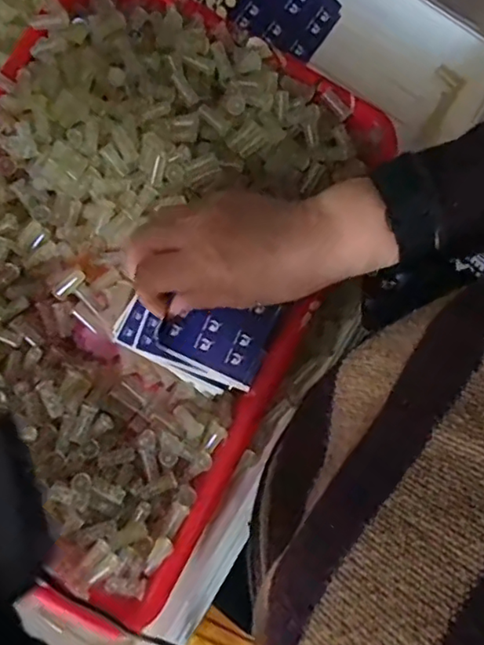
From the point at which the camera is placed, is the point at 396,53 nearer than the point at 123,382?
No

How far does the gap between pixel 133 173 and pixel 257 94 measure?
100 mm

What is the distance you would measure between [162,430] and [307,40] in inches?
12.62

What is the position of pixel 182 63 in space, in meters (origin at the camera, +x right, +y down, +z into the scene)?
(-0.041, -0.176, 0.379)

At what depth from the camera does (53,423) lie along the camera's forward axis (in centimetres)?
39.0

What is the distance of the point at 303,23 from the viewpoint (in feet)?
1.452

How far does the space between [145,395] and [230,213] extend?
14.9 cm

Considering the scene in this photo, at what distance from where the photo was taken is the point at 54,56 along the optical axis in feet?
1.190

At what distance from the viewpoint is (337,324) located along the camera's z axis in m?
0.411

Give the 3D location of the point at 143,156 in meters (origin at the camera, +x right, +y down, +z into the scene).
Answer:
(-0.067, -0.114, 0.385)

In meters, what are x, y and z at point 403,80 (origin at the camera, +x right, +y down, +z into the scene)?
(0.133, -0.199, 0.456)

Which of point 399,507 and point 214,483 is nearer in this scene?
point 399,507

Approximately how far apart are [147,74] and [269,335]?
0.636 ft

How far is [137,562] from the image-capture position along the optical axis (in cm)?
38.1

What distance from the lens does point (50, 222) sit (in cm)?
39.6

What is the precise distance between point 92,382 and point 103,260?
0.282 feet

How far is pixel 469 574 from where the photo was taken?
0.178 metres

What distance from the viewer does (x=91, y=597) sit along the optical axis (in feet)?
1.215

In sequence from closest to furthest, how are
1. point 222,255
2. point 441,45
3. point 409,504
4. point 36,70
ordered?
1. point 409,504
2. point 222,255
3. point 36,70
4. point 441,45

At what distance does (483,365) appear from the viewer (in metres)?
0.217

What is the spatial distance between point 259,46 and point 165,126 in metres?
0.090

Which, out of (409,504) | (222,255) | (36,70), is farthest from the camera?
(36,70)

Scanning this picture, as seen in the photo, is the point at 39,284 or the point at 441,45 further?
the point at 441,45
